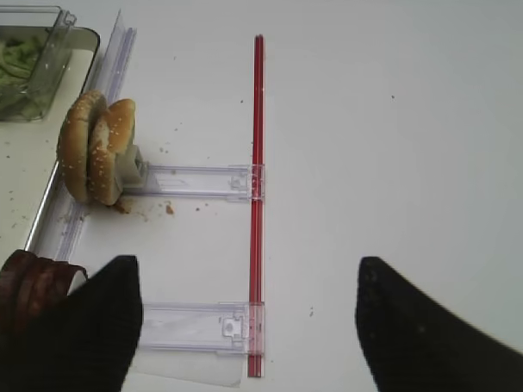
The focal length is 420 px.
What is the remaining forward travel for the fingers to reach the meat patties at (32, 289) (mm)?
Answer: 132
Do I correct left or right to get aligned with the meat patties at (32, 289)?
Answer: left
